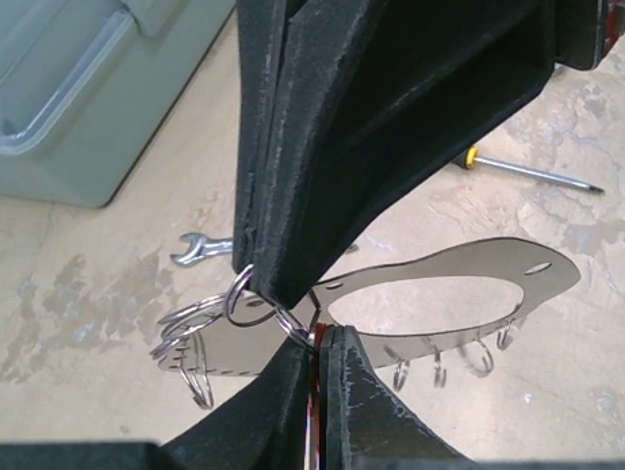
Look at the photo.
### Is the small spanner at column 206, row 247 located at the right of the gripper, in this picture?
No

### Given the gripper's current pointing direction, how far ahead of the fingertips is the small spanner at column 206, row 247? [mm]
Approx. 252 millimetres

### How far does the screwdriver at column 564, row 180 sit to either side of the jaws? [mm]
Right: 165 millimetres

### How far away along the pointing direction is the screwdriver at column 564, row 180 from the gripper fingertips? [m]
Approx. 0.243 metres

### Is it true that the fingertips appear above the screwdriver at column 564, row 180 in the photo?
No

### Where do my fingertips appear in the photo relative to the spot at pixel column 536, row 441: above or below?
Above

